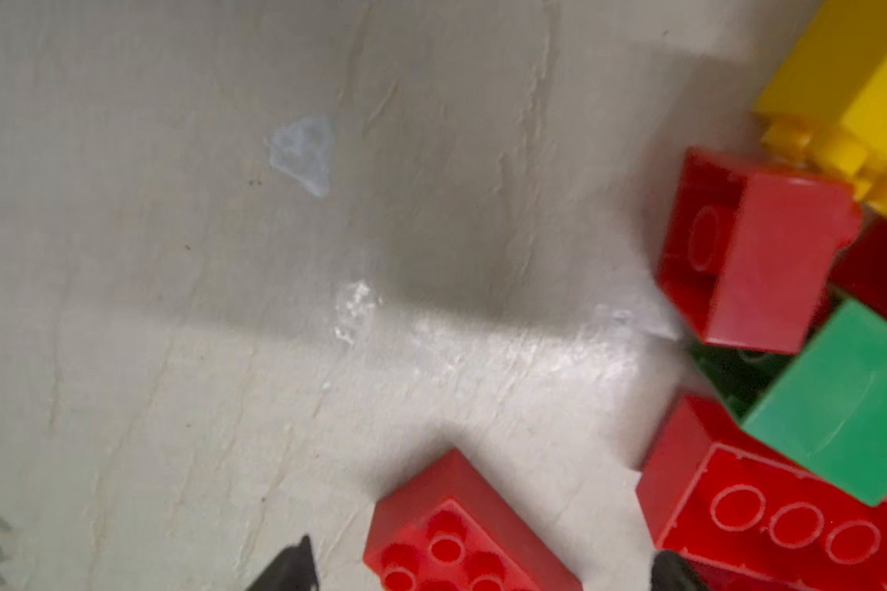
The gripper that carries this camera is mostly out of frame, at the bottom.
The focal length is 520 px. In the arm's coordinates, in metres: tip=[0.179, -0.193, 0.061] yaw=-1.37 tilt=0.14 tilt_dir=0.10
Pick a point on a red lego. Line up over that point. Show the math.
Red lego: at (456, 555)
Where the gripper would land: (475, 418)
Error right in the picture ≈ -0.005 m
Error up in the picture ≈ -0.026 m
Picture right, in the arm's axes = (cos(yaw), sin(yaw)) = (cos(-1.37), sin(-1.37)) = (0.199, -0.980)
Picture up, in the arm's axes = (-sin(yaw), cos(yaw)) = (0.980, 0.199)
Move = error right * picture right + error up * picture up = -0.005 * (0.199, -0.980) + (-0.026) * (0.980, 0.199) = (-0.026, 0.000) m
Goal = tip + move = (0.179, -0.193) + (-0.026, 0.000) = (0.153, -0.193) m
Length of the move = sqrt((-0.026)^2 + 0.000^2) = 0.026 m
Lined up already (within 0.02 m)? 0.026 >= 0.02, so no
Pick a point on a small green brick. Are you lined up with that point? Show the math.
Small green brick: at (853, 406)
Where the gripper would land: (475, 418)
Error right in the picture ≈ 0.077 m
Error up in the picture ≈ 0.023 m
Picture right, in the arm's axes = (cos(yaw), sin(yaw)) = (cos(-1.37), sin(-1.37)) = (0.199, -0.980)
Picture up, in the arm's axes = (-sin(yaw), cos(yaw)) = (0.980, 0.199)
Move = error right * picture right + error up * picture up = 0.077 * (0.199, -0.980) + 0.023 * (0.980, 0.199) = (0.038, -0.071) m
Goal = tip + move = (0.179, -0.193) + (0.038, -0.071) = (0.217, -0.264) m
Length of the move = sqrt(0.038^2 + (-0.071)^2) = 0.081 m
Lined up (within 0.02 m)? 0.081 >= 0.02, so no
